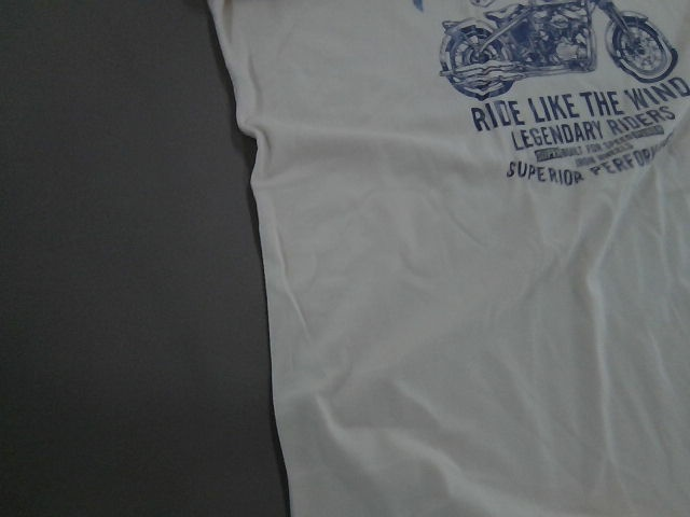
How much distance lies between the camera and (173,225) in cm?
25.1

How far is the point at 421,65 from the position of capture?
29.4 cm

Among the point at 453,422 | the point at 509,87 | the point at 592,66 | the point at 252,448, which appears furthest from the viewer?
the point at 592,66

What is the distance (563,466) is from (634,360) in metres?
0.074

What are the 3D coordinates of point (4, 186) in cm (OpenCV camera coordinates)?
(-16.3, -3.6, 23.9)

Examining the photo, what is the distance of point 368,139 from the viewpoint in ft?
0.902

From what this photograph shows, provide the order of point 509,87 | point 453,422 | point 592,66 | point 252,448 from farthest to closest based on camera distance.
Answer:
point 592,66
point 509,87
point 453,422
point 252,448

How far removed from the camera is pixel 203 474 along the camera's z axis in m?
0.227

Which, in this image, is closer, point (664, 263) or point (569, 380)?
point (569, 380)

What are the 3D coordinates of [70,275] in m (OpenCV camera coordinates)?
(-0.130, 0.006, 0.236)

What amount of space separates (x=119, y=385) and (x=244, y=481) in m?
0.073

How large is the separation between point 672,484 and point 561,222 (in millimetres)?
154

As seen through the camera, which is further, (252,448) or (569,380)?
(569,380)

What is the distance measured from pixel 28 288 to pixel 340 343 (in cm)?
14.8

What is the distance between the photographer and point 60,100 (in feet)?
0.835

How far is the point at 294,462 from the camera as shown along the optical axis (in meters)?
0.235

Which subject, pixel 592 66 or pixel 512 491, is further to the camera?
pixel 592 66

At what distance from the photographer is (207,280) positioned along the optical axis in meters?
0.248

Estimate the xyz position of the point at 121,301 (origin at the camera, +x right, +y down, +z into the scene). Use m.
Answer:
(-0.106, 0.019, 0.238)

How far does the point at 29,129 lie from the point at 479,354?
0.840 feet

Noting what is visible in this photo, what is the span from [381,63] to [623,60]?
6.68 inches

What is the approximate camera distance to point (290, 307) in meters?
0.252

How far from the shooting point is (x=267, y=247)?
0.843ft
